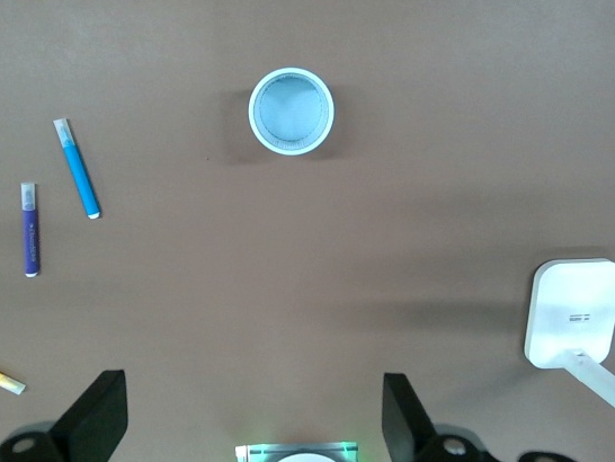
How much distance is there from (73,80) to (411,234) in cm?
48.2

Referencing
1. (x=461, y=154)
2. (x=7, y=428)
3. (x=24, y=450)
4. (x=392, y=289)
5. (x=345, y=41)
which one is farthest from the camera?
(x=7, y=428)

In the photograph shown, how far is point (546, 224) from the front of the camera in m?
0.610

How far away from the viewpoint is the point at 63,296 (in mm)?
609

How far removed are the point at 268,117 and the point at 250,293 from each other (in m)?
0.245

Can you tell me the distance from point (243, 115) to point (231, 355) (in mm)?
348

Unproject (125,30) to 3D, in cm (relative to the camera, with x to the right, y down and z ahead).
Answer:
(-22.0, -24.2, 51.2)

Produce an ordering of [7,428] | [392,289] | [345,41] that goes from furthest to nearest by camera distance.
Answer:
1. [7,428]
2. [392,289]
3. [345,41]

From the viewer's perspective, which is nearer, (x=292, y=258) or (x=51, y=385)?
(x=292, y=258)

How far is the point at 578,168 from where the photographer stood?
23.21 inches

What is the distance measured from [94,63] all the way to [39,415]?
0.539 metres

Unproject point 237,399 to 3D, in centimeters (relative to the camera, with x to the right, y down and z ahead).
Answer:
(-10.9, 26.0, 67.1)

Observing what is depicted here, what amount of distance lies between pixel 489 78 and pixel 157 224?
0.470 metres

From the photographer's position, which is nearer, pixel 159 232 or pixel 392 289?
pixel 159 232

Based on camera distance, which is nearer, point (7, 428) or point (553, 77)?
point (553, 77)

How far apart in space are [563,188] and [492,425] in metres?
0.385

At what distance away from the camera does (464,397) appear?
2.256 ft

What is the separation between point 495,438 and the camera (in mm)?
714

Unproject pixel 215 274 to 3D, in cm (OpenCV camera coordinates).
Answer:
(-12.9, 6.1, 60.9)

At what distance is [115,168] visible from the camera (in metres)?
0.559

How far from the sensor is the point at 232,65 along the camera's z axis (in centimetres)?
53.0

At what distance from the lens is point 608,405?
704mm

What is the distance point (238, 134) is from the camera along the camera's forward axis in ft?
1.821
